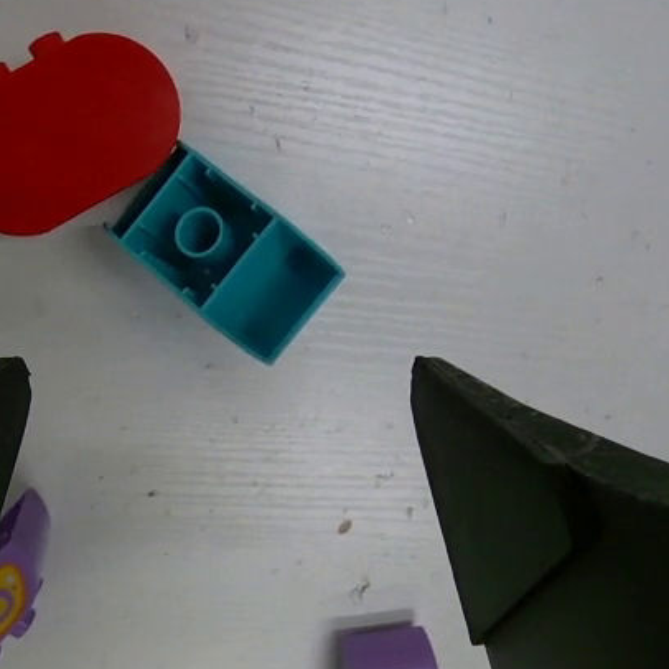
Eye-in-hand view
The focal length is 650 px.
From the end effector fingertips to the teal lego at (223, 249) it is 3.3 centimetres.
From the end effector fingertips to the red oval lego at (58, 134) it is 7.2 centimetres.
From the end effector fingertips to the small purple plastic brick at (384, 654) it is 14.8 centimetres.
